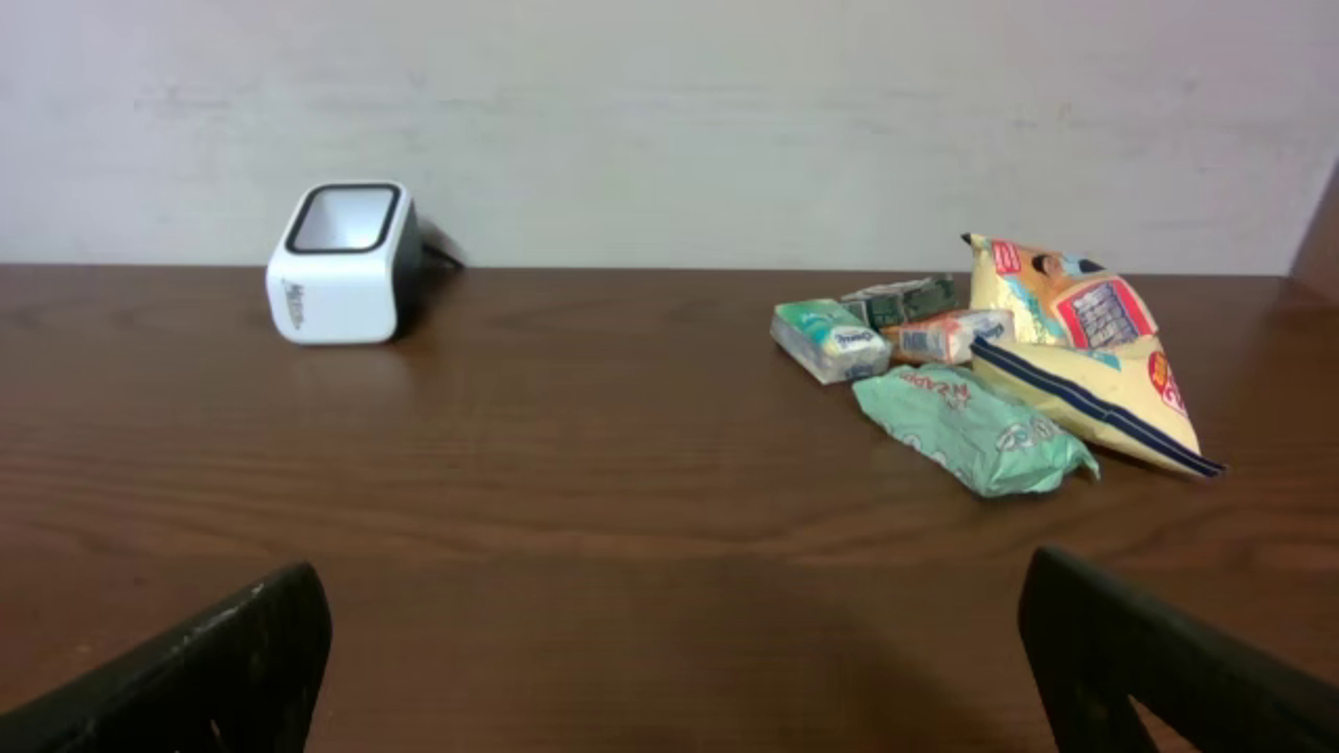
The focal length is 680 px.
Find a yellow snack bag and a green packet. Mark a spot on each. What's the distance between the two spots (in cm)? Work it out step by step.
Yellow snack bag: pixel (1103, 390), depth ≈ 35.3 cm
Green packet: pixel (969, 427), depth ≈ 35.5 cm
Gap in the image plane ≈ 7.2 cm
Depth gap = 35.5 - 35.3 = 0.2 cm
Distance = √(gap in the image plane² + depth gap²) = √(7.2² + 0.2²) = 7.2 cm
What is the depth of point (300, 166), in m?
0.58
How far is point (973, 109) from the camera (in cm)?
54.5
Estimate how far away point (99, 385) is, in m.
0.46
